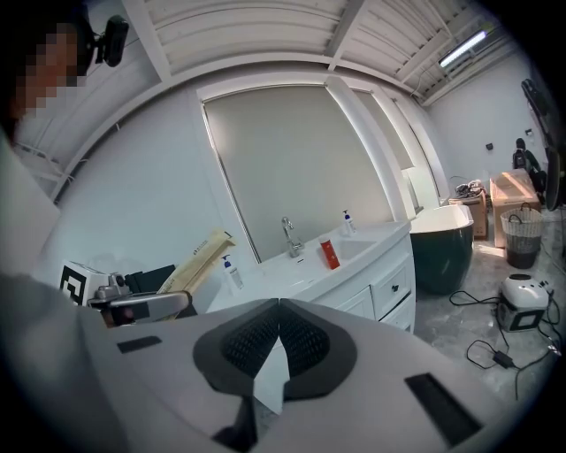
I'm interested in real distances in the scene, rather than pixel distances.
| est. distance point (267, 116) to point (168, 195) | 108 cm |
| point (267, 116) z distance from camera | 103 cm |
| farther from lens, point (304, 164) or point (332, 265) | point (304, 164) |
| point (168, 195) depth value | 73 cm |
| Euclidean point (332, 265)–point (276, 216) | 53 cm |
